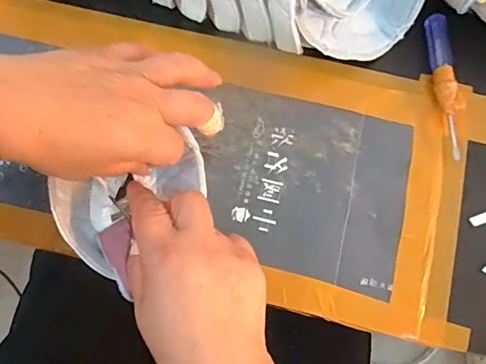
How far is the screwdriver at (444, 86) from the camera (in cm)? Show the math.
Opposite edges: (433, 13), (457, 160)
Real span across the view ≈ 11.9 cm
Span in the image = √((457 - 433)² + (160 - 13)²) = 149 px
Focal length ≈ 450 px
Distance = focal length × real span / span in the image = 450 × 11.9 / 149 = 35.9 cm
